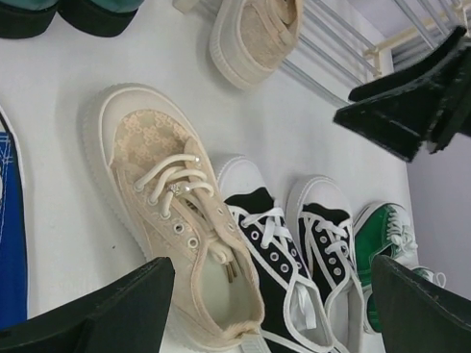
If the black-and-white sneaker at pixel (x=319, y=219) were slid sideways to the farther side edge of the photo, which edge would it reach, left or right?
Left.
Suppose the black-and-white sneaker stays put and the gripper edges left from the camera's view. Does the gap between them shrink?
No.
